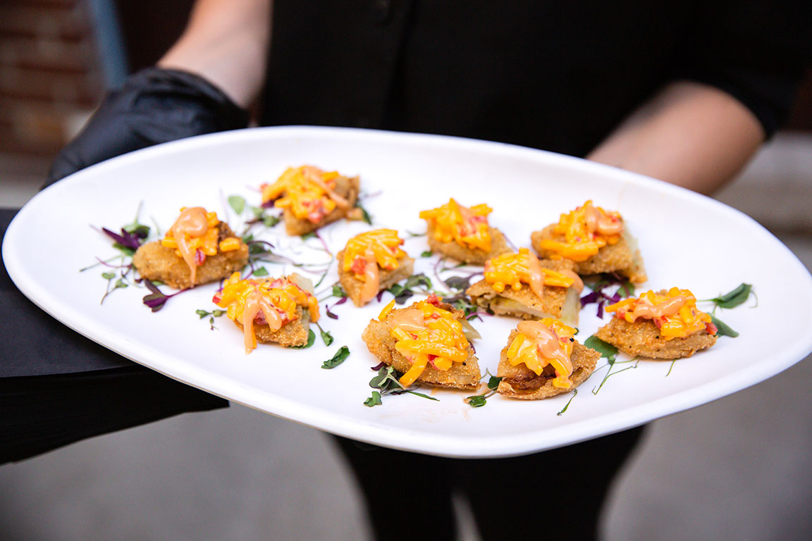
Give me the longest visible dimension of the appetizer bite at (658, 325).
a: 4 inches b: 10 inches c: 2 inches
c
